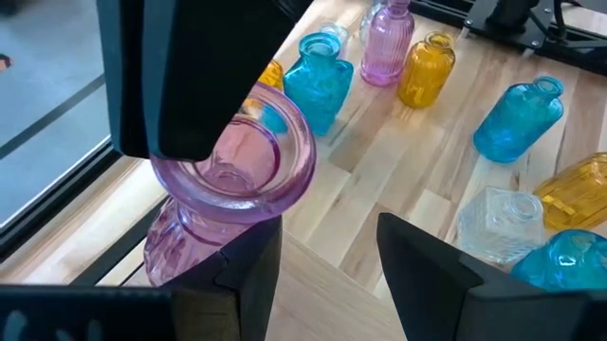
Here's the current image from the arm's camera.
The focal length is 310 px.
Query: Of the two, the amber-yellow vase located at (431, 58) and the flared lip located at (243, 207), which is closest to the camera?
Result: The flared lip is nearer.
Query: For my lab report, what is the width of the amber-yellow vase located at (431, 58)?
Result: Close to 6.0 centimetres.
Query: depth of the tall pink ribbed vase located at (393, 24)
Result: The camera is 41.1 centimetres from the tall pink ribbed vase located at (393, 24).
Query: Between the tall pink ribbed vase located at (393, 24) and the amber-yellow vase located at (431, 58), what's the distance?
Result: About 6.9 centimetres, straight-line.
